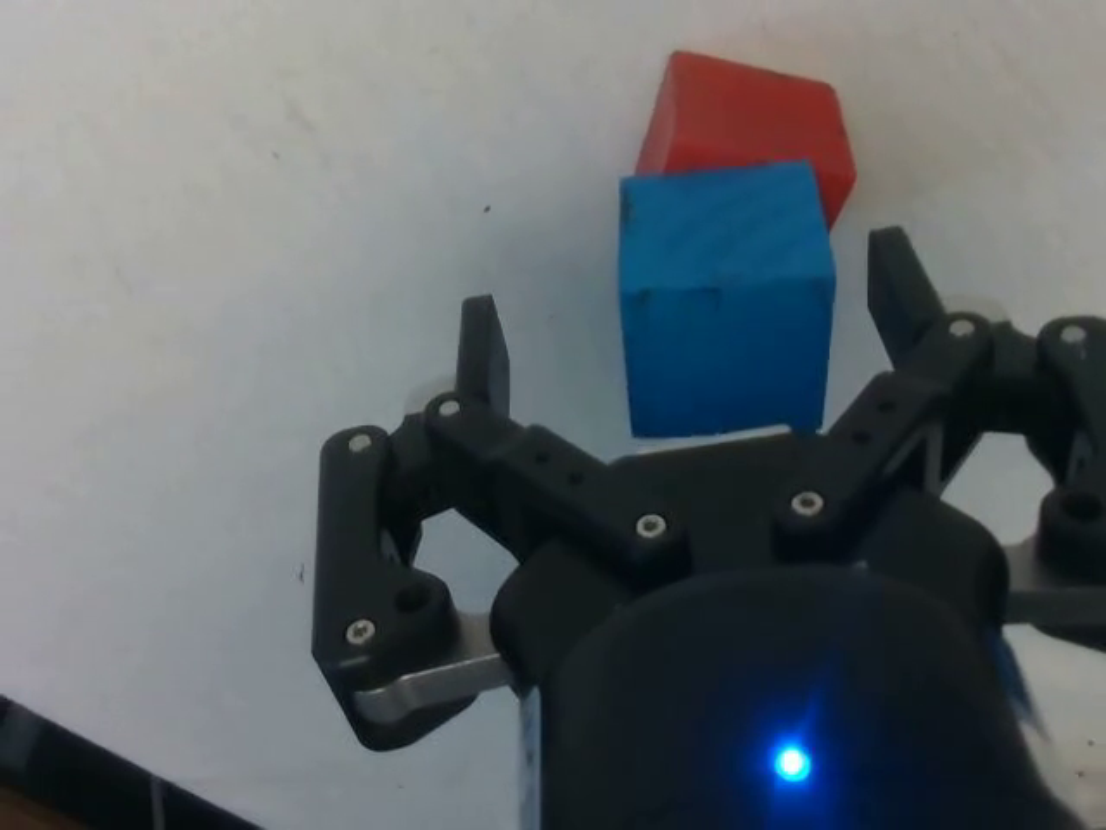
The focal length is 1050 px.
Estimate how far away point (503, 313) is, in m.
0.372
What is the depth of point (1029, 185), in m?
0.325
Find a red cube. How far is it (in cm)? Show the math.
Position in the image: (723, 113)
Opposite edges: (656, 107), (853, 161)
Size in pixels = √((853 − 656)² + (161 − 107)²) = 204 px
Actual size ≈ 5.7 cm
Distance = focal length × actual size ÷ size in pixels = 1050 × 5.7 ÷ 204 = 29.3 cm
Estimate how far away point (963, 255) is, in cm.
34.4
